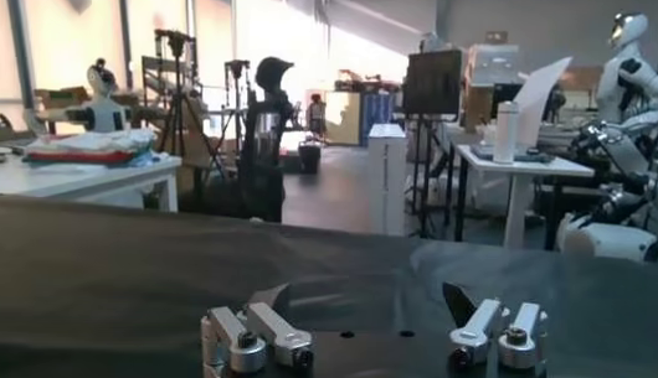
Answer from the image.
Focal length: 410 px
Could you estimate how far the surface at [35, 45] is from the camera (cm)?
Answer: Around 382.0 centimetres.
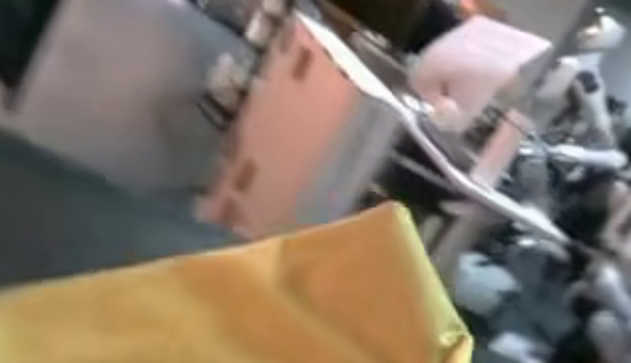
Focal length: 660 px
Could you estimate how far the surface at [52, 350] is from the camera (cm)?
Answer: Around 36.4 centimetres.
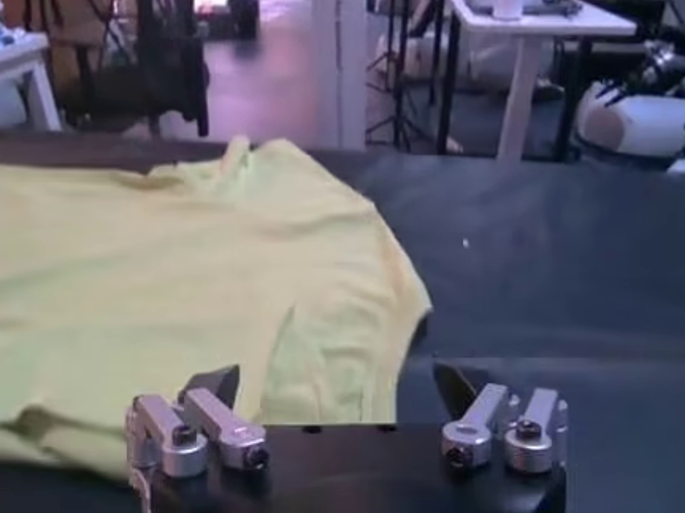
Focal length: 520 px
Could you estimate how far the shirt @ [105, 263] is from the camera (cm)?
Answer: Around 39.0 centimetres.
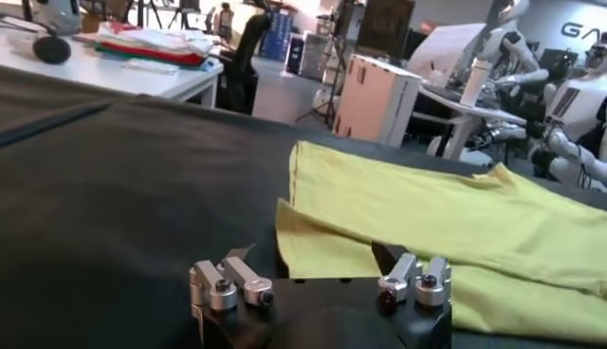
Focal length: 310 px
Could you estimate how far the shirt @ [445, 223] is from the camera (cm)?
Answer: Around 39.3 centimetres.
